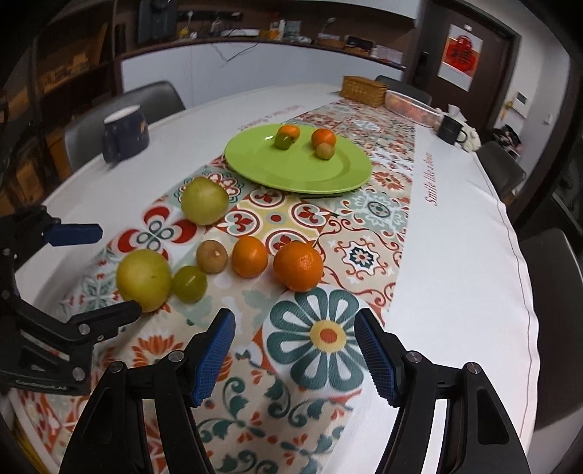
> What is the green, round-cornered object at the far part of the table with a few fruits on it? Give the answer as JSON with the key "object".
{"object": "tray"}
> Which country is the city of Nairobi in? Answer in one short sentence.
Nairobi is in Kenya.
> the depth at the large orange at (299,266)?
The range from the camera to the large orange at (299,266) is 0.164 m.
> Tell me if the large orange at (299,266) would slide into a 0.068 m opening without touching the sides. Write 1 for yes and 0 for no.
1
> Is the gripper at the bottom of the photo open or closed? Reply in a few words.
It is open.
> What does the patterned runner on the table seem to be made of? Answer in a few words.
Printed fabric
